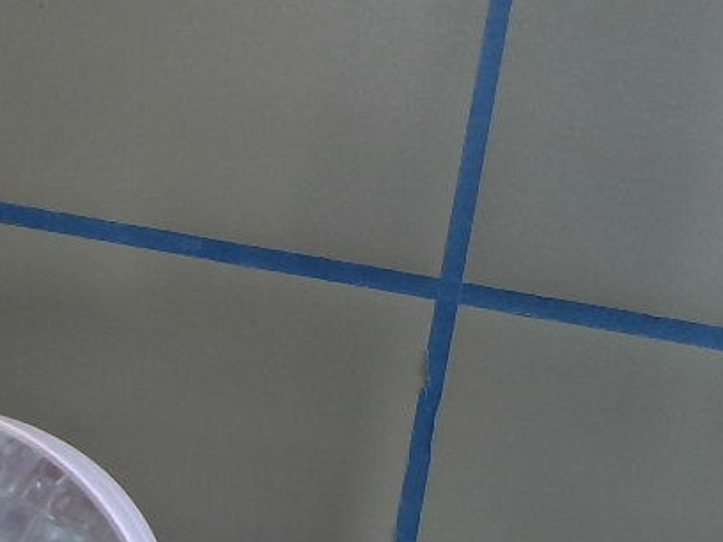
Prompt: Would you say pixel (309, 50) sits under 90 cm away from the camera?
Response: yes

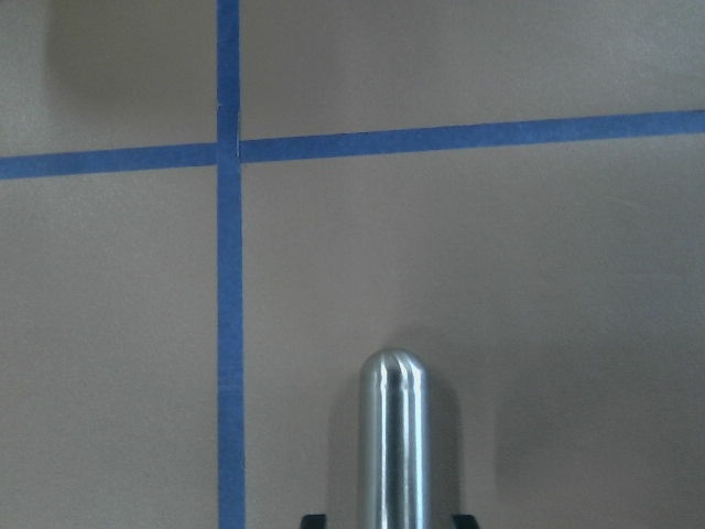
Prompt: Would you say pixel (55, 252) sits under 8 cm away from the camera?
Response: no

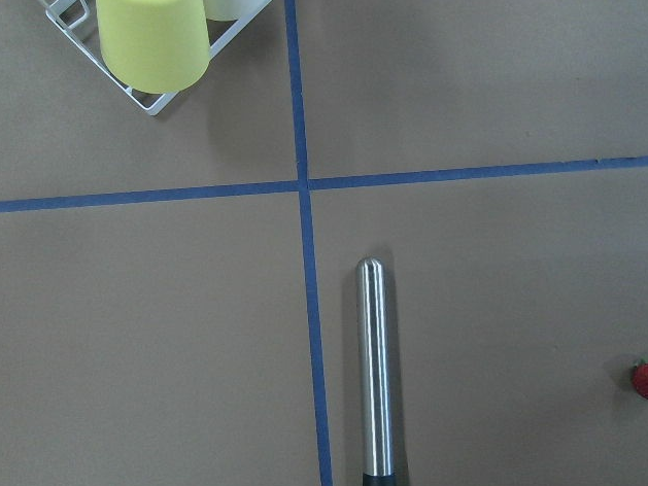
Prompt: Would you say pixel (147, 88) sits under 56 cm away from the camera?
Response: yes

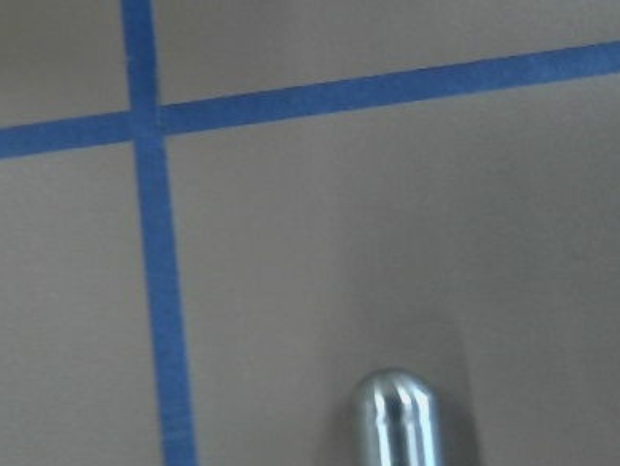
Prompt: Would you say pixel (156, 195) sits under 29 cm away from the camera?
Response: yes

